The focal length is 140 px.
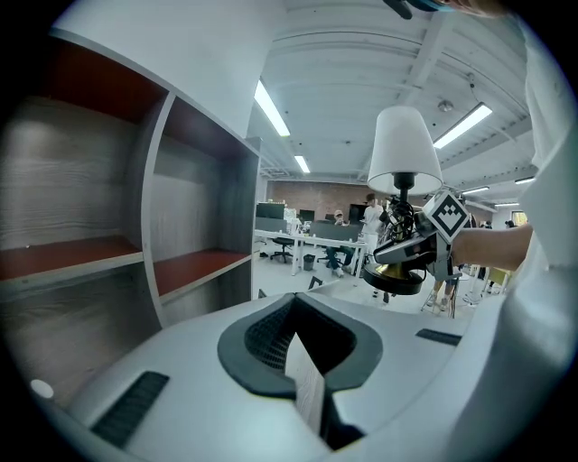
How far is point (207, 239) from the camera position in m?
0.36

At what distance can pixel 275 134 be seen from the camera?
8.695 feet

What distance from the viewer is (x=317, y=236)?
2.28 m

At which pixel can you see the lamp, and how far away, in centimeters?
(405, 149), 18.3 centimeters

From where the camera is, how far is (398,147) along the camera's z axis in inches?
7.55

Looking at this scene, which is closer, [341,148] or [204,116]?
[204,116]

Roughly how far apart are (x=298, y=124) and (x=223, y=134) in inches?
108.62

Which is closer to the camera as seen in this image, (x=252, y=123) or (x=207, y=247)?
(x=207, y=247)

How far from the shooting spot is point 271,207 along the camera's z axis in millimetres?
2570

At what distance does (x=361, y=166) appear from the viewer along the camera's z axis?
3691 mm

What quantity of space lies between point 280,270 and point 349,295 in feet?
4.39

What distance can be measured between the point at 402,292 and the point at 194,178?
1.733 feet

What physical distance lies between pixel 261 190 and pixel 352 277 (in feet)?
12.43

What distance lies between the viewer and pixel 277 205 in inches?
100.36

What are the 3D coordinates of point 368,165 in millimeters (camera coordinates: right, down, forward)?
(2321, -1916, 3542)

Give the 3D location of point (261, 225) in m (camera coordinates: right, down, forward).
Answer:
(-0.552, -0.082, 2.564)

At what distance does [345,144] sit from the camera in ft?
9.03

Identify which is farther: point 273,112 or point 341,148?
point 341,148
